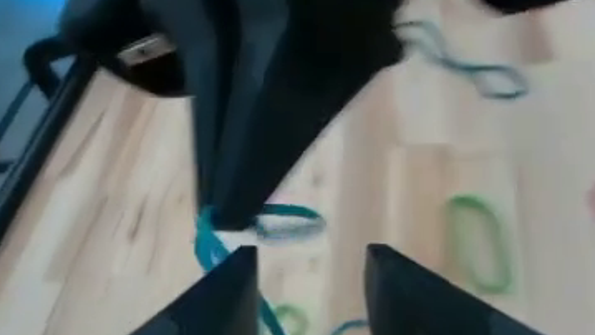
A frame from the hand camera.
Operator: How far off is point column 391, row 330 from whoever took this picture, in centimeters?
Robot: 9.0 centimeters
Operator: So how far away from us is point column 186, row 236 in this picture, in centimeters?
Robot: 43.4 centimeters
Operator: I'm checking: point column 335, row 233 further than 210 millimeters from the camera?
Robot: Yes
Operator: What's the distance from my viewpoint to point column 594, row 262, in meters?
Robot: 0.332 meters
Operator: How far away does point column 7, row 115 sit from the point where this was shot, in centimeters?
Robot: 223.4 centimeters
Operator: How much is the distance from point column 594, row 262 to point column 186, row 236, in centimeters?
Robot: 28.8 centimeters
